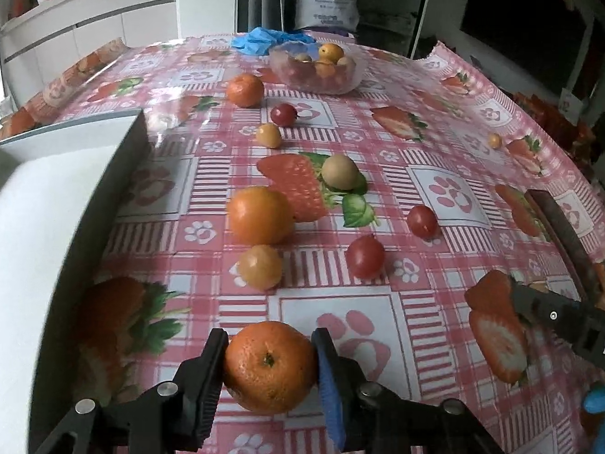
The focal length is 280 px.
width across the small yellow fruit at 260,267: 23 mm
proximity winner the grey tray at 39,244 vs the mandarin at 269,374: the mandarin
the desk at 440,189 distance from lens: 212 mm
the small yellow fruit at 260,267/the brown fruit at 340,172 farther from lens: the brown fruit
